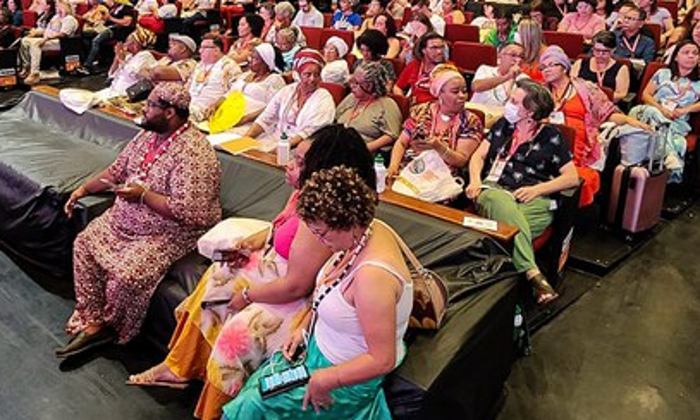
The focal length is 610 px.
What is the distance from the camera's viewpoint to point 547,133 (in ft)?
10.1

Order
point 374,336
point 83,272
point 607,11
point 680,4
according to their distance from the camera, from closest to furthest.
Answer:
1. point 374,336
2. point 83,272
3. point 607,11
4. point 680,4

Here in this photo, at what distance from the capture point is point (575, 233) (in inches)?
151

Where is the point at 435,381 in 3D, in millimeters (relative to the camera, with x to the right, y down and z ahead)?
(240, 484, 1768)

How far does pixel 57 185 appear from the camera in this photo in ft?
10.5

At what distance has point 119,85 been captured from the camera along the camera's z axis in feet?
18.0

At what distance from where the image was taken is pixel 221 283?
2174 mm

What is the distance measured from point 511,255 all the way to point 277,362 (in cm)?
113

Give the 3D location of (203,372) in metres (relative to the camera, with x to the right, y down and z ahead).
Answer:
(-0.56, 0.62, 2.34)

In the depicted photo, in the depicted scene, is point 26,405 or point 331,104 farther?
point 331,104

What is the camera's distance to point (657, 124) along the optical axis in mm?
3866

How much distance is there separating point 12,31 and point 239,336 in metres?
7.72

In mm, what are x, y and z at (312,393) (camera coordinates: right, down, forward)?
(-106, 492, 1663)

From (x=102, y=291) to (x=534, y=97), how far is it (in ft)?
7.34

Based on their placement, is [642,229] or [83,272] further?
[642,229]

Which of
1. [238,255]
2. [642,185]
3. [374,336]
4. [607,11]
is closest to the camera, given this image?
[374,336]

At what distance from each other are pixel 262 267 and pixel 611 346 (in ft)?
5.46

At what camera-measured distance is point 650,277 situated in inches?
132

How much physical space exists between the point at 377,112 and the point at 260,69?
4.41 ft

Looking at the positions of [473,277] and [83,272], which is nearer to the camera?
[473,277]

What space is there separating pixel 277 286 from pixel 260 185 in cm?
120

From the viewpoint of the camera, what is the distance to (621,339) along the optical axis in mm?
2815

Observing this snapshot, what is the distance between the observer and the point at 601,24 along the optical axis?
20.5 feet
